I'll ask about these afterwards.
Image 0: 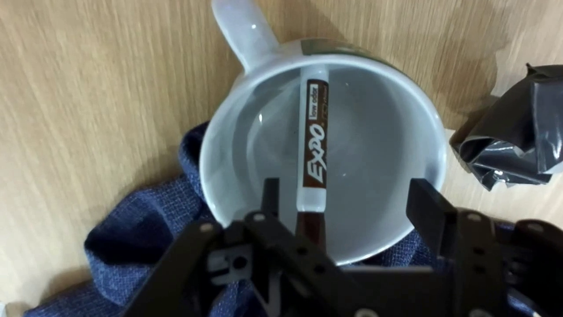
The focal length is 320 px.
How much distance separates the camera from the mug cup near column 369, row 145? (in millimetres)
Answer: 207 mm
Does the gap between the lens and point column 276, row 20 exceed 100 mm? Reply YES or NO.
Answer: YES
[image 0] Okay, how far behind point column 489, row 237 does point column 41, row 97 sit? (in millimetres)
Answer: 118 mm
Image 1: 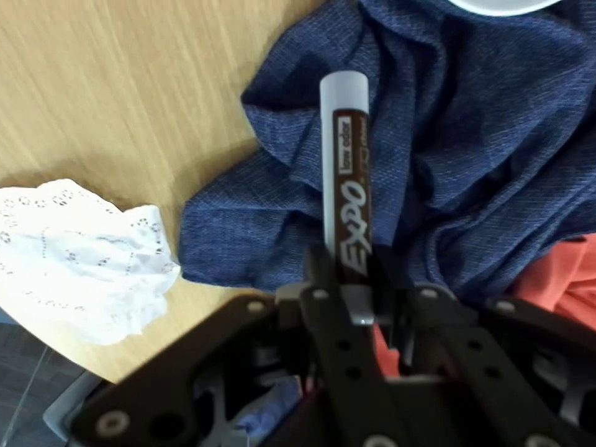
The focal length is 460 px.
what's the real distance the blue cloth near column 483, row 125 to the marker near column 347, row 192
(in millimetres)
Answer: 212 mm
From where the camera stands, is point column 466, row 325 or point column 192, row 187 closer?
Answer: Point column 466, row 325
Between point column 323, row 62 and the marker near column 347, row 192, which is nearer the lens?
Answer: The marker near column 347, row 192
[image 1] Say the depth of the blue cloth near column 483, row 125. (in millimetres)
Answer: 334 mm
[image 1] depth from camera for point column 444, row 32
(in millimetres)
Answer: 333 mm
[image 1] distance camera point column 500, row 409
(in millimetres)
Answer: 80 mm
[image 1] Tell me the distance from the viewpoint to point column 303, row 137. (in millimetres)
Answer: 367 mm
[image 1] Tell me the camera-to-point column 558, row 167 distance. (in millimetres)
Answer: 364 mm
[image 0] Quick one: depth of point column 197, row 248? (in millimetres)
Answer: 103 mm
